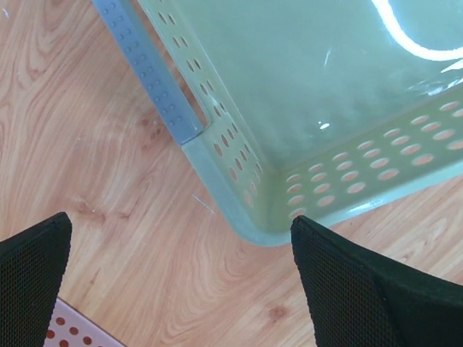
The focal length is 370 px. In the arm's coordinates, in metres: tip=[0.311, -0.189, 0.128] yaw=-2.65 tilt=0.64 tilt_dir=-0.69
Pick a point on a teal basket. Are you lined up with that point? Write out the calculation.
Teal basket: at (360, 71)
Going straight down, the gripper lands at: (227, 155)
Offset right in the image: about 0.078 m
Offset up in the image: about 0.058 m
Image right, in the arm's axes = (cos(yaw), sin(yaw)) = (cos(-2.65), sin(-2.65)) = (-0.882, -0.472)
Image up, in the arm's axes = (-sin(yaw), cos(yaw)) = (0.472, -0.882)
Move = offset right * image right + offset up * image up = 0.078 * (-0.882, -0.472) + 0.058 * (0.472, -0.882) = (-0.041, -0.088) m
Goal = tip + move = (0.311, -0.189) + (-0.041, -0.088) = (0.270, -0.277) m
Length of the move = sqrt((-0.041)^2 + (-0.088)^2) = 0.097 m
Lined up (within 0.02 m)? 0.097 >= 0.02, so no
